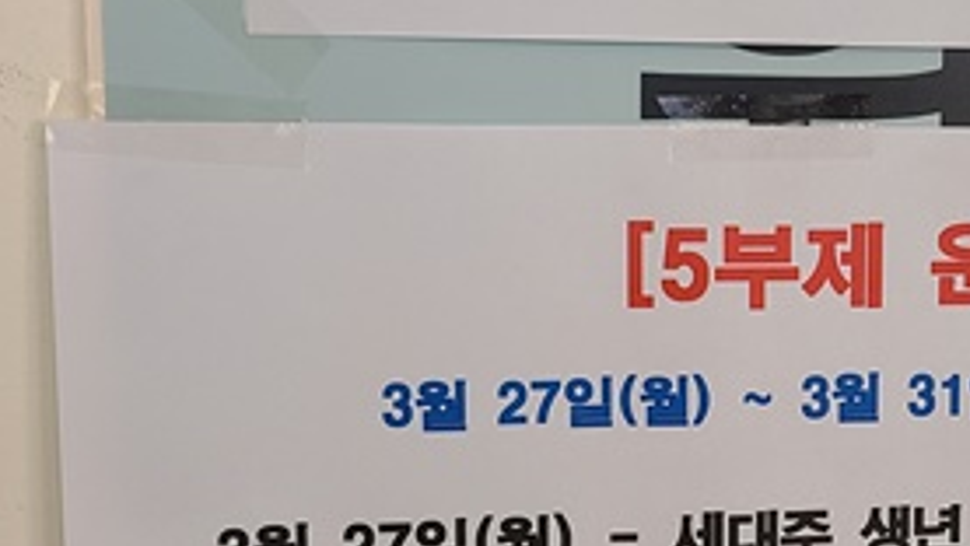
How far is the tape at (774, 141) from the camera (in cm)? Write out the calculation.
Edges: (643, 130), (903, 127)
Actual size: about 7.2 cm
Apparent size = sqrt((903 - 643)^2 + (130 - 127)^2) = 260 px
Focal length: about 2100 px
Distance = focal length * actual size / apparent size = 2100 * 7.2 / 260 = 58.2 cm
